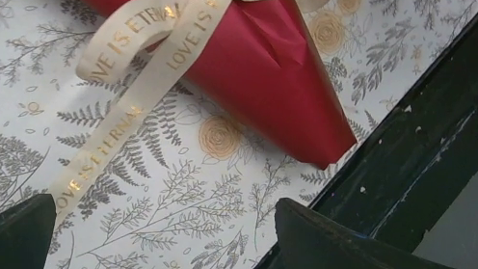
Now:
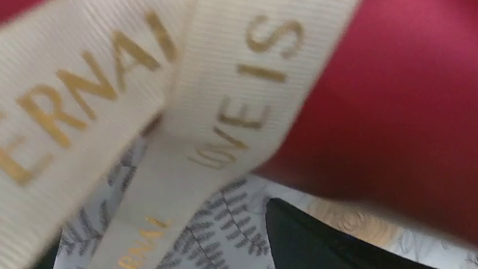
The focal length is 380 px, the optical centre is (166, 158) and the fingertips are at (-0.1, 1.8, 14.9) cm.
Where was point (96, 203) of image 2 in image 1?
[105, 101]
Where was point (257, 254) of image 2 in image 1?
[175, 144]
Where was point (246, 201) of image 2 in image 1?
[174, 116]
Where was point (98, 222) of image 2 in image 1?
[103, 111]
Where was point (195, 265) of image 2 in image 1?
[145, 144]
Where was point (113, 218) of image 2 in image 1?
[111, 110]
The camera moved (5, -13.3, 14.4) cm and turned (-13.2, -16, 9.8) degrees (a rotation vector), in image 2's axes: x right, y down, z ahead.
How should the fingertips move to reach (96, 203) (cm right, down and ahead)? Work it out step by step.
In image 1: (105, 101)
Lens distortion: small
Without the rotation = (105, 101) rotated by (13.2, 16, -9.8) degrees = (194, 10)
Parallax in y = 10 − 203 = -193 px
Pixels from centre = 10 − 158 = -148 px
Depth = (focal length × move down − pixels from centre × move ahead) / parallax = (380 × (-13.3) − (-148) × 14.4) / (-193) = (-5054 − (-2131.2)) / (-193) = -2922.8 / (-193) = 15.1 cm
Right of the camera = (x − centre x) × depth / focal length = (96 − 166) × 15.1 / 380 = -2.8 cm
Down from the camera = (y − centre y) × depth / focal length = (203 − 158) × 15.1 / 380 = 1.8 cm
From the fingertips = (right, down, depth) − fingertips = (-2.8, 1.8, 15.1) − (-0.1, 1.8, 14.9) = (-2.7, 0.0, 0.2) cm
Would the fingertips close on that exact spot? maybe
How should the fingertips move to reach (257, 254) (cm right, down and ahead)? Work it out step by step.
In image 1: (175, 144)
Lens distortion: small
Without the rotation = (175, 144) rotated by (13.2, 16, -9.8) degrees = (276, 40)
Parallax in y = 40 − 254 = -214 px
Pixels from centre = 40 − 158 = -118 px
Depth = (focal length × move down − pixels from centre × move ahead) / parallax = (380 × (-13.3) − (-118) × 14.4) / (-214) = (-5054 − (-1699.2)) / (-214) = -3354.8 / (-214) = 15.7 cm
Right of the camera = (x − centre x) × depth / focal length = (257 − 166) × 15.7 / 380 = 3.8 cm
Down from the camera = (y − centre y) × depth / focal length = (254 − 158) × 15.7 / 380 = 4.0 cm
From the fingertips = (right, down, depth) − fingertips = (3.8, 4.0, 15.7) − (-0.1, 1.8, 14.9) = (3.9, 2.2, 0.8) cm
Would the fingertips close on that exact spot? no
